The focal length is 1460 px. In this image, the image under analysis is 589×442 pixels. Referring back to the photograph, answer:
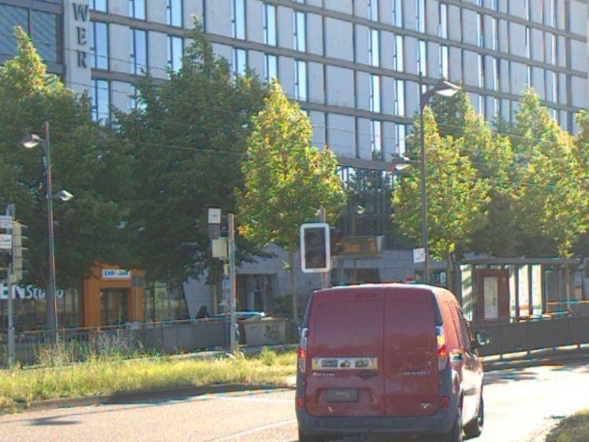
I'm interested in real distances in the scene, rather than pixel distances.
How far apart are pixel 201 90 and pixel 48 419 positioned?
140ft

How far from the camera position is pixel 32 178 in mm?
55083

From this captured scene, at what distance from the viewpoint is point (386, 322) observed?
14708 mm

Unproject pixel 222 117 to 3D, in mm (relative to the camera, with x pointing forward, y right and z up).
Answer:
(62373, -3069, 4170)

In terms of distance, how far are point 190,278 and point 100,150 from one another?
13574 millimetres

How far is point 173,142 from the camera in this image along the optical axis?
202ft

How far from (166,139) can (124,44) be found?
18.8 meters

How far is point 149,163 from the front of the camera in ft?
206

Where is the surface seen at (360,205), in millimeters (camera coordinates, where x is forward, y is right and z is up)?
(52368, 2357, 520)

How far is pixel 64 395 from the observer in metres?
22.6

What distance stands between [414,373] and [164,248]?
48852 millimetres

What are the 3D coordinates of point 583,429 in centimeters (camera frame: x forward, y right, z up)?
(1619, 324, -223)

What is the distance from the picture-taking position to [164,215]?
202 ft

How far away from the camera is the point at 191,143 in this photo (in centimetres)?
6191

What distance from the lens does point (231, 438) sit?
56.8ft

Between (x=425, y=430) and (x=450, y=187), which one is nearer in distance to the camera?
(x=425, y=430)

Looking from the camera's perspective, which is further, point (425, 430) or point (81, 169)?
point (81, 169)

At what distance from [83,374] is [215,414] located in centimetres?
412

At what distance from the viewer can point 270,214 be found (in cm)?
4832

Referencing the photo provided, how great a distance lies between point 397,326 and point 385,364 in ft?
1.25
